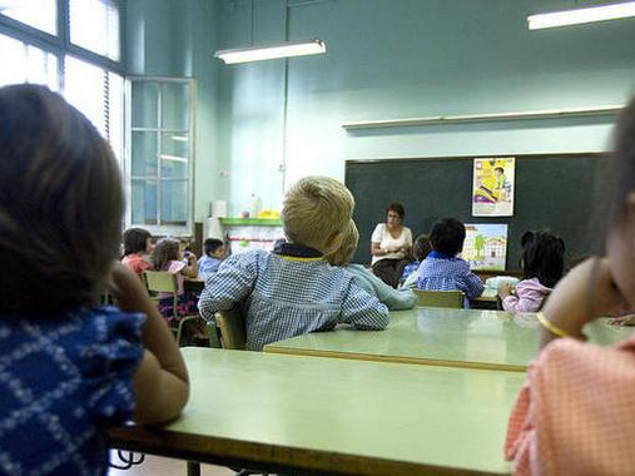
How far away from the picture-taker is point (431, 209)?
5713mm

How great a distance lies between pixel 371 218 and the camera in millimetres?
6035

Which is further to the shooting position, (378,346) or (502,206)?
(502,206)

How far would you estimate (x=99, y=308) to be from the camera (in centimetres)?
62

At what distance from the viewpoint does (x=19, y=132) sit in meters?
0.57

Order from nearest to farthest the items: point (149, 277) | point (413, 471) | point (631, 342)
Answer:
point (631, 342) < point (413, 471) < point (149, 277)

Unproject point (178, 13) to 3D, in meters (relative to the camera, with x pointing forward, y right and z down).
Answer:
(6.59, -1.70, -2.76)

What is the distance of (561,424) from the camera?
0.41 metres

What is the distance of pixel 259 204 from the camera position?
6718 millimetres

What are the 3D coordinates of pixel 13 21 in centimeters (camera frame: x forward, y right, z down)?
(513, -282, -202)

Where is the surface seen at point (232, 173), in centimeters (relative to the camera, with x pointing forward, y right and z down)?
(697, -110, -85)

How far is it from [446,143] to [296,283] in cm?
470

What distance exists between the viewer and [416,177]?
5.82 meters

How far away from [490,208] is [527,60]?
1.64 meters

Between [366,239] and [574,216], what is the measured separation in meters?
2.27

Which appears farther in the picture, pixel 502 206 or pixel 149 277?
pixel 502 206

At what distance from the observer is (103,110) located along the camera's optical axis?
615 centimetres

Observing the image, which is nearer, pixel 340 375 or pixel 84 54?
pixel 340 375

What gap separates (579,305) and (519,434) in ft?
0.49

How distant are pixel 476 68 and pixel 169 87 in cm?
356

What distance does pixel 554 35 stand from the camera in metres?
5.31

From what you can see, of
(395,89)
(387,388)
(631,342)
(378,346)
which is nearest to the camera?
(631,342)

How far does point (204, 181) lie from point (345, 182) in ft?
6.01
